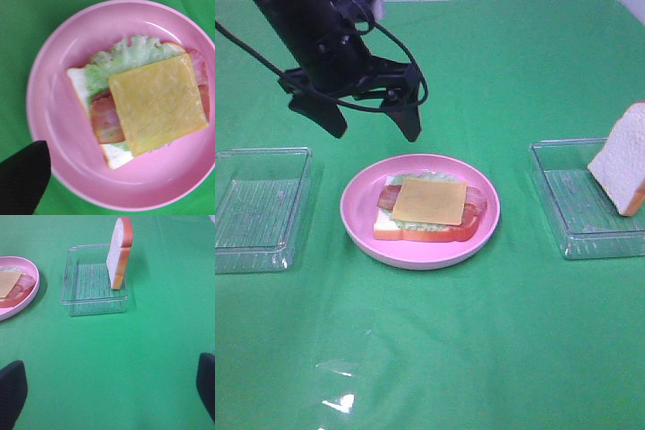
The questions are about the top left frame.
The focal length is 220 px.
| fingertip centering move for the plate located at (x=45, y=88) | Left: 8.5 cm and up: 0.6 cm |
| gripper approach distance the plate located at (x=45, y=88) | 9.7 cm |
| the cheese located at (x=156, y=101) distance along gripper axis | 9.9 cm |
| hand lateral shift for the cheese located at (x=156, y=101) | Right: 1.8 cm |
